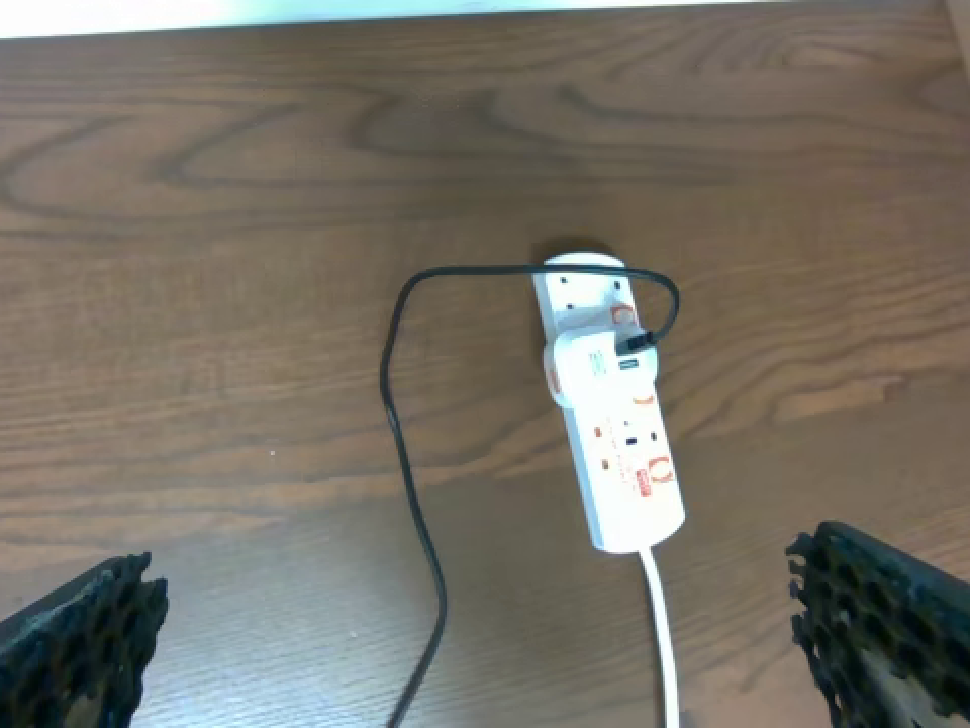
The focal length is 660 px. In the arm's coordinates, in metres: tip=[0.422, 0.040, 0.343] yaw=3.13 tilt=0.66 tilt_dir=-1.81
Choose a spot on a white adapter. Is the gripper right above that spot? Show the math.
White adapter: pixel (601, 383)
Where the gripper would land: (363, 525)
Offset right in the picture ≈ 0.146 m
Offset up in the picture ≈ 0.090 m
Picture right, in the arm's axes = (cos(yaw), sin(yaw)) = (cos(3.13), sin(3.13)) = (-1.000, 0.012)
Picture up, in the arm's axes = (-sin(yaw), cos(yaw)) = (-0.012, -1.000)
Move = offset right × picture right + offset up × picture up = 0.146 × (-1.000, 0.012) + 0.090 × (-0.012, -1.000) = (-0.147, -0.088) m
Target = tip + move = (0.422, 0.040) + (-0.147, -0.088) = (0.275, -0.048) m
Distance to move = √((-0.147)² + (-0.088)²) = 0.171 m
Lined up (within 0.02 m)? 0.171 ≥ 0.02, so no
